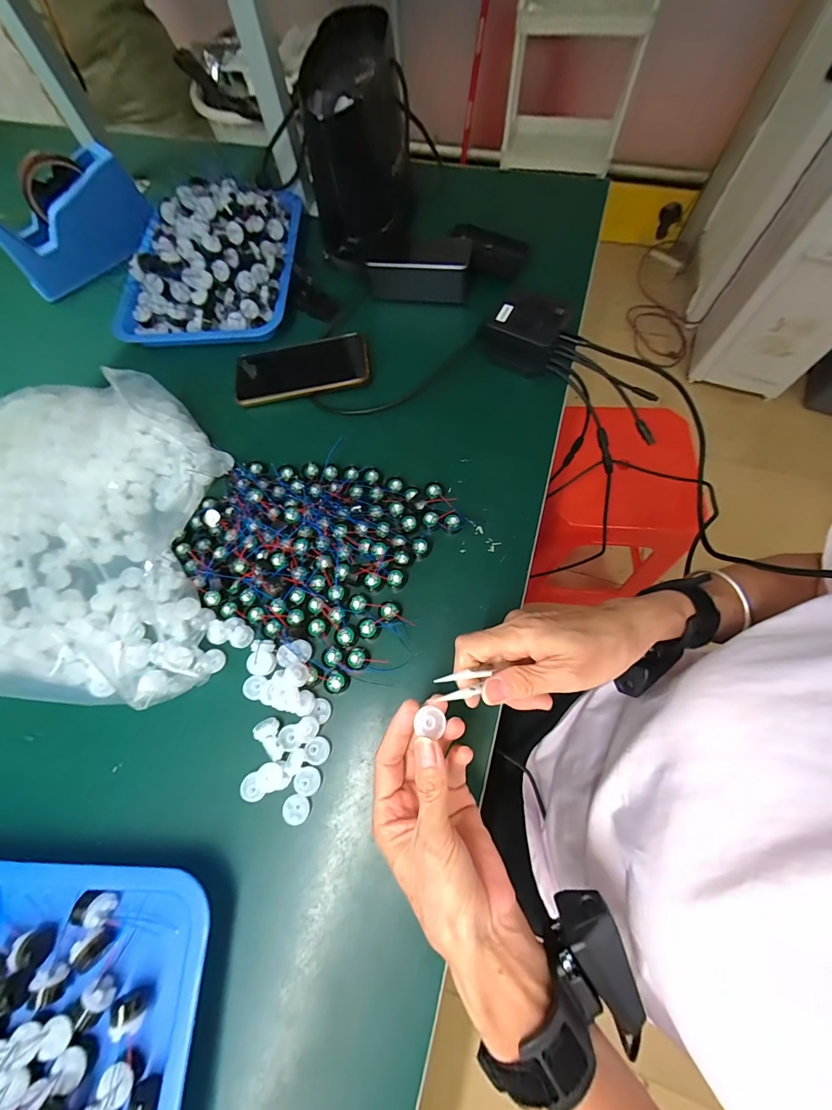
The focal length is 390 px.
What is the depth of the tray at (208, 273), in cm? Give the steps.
Opposite edges: (128, 263), (294, 263)
Actual size ≈ 21.3 cm
Size in pixels = 294 − 128 = 166 px
Depth = focal length × actual size / size in pixels = 390 × 21.3 / 166 = 50.0 cm
